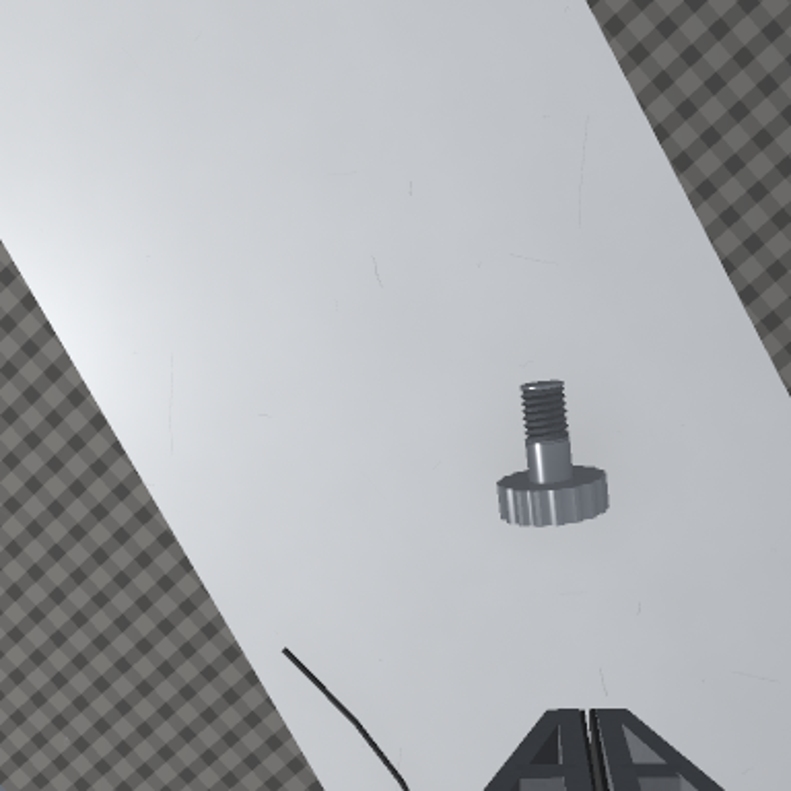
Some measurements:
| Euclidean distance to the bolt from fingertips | 251 mm |
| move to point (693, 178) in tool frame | right 65 mm, up 115 mm and forward 277 mm |
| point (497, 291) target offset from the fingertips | left 21 mm, up 65 mm and forward 284 mm |
